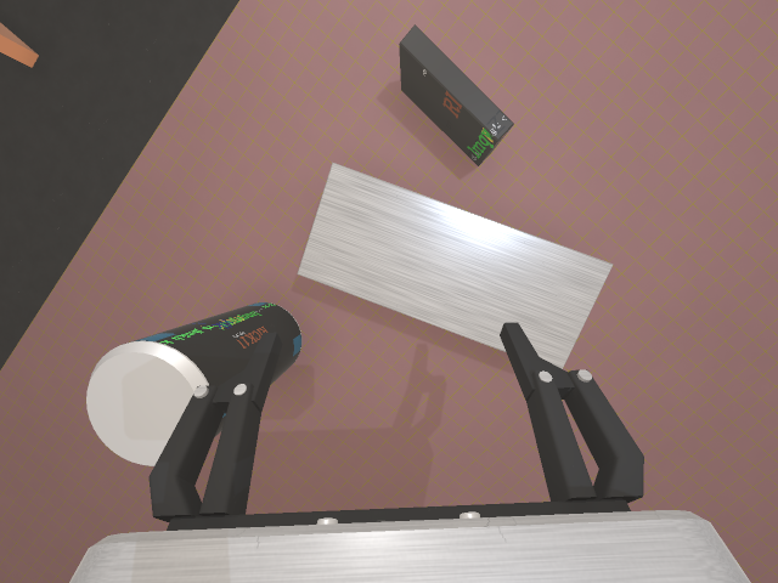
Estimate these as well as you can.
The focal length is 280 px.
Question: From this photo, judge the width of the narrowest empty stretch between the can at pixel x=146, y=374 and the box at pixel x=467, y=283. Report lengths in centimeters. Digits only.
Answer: 4.6

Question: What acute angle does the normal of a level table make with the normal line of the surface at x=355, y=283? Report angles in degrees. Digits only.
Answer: 0

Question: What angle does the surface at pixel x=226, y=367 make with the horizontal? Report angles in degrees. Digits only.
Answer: 90

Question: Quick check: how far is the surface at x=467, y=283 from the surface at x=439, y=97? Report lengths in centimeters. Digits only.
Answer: 12.4

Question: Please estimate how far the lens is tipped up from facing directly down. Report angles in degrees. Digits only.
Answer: 8

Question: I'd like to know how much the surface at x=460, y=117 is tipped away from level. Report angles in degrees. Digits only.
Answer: 90

